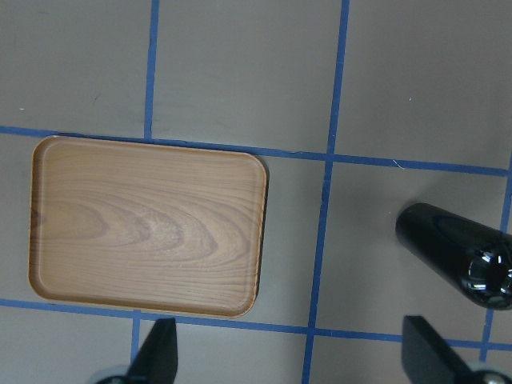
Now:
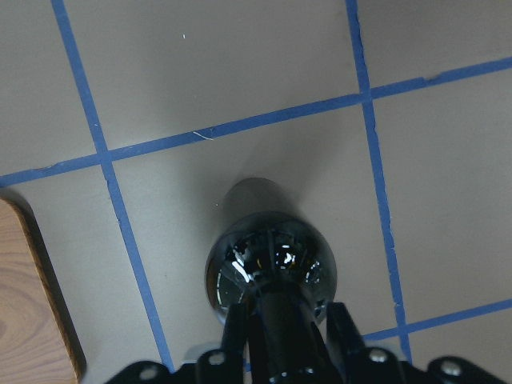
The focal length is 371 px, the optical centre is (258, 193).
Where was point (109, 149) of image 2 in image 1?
[335, 153]
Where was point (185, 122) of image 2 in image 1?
[390, 152]
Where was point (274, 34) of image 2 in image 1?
[466, 115]
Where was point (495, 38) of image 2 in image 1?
out of view
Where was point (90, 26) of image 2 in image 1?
[355, 75]
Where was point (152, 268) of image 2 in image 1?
[330, 241]
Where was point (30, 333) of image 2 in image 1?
[231, 258]
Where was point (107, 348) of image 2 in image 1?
[277, 287]
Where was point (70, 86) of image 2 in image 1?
[327, 107]
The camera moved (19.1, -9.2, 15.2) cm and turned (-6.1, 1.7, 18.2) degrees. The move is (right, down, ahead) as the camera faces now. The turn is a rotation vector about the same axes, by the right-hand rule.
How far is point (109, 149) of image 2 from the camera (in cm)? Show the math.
Match in image 1: (335, 153)
Lens distortion: small
With the camera's turn undone = (335, 153) rotated by (6.1, -1.7, -18.2) degrees = (302, 93)
Parallax in x = 302 - 109 = 193 px
Pixels from centre = 302 - 258 = 44 px
Depth = (focal length * move right - pixels from centre * move ahead) / parallax = (371 * 19.1 - 44 * 15.2) / 193 = (7086.1 - 668.8) / 193 = 6417.3 / 193 = 33.3 cm
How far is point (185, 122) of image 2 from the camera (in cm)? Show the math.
Match in image 1: (390, 152)
Lens distortion: small
With the camera's turn undone = (390, 152) rotated by (6.1, -1.7, -18.2) degrees = (355, 74)
Parallax in x = 355 - 185 = 170 px
Pixels from centre = 355 - 258 = 97 px
Depth = (focal length * move right - pixels from centre * move ahead) / parallax = (371 * 19.1 - 97 * 15.2) / 170 = (7086.1 - 1474.4) / 170 = 5611.7 / 170 = 33.0 cm
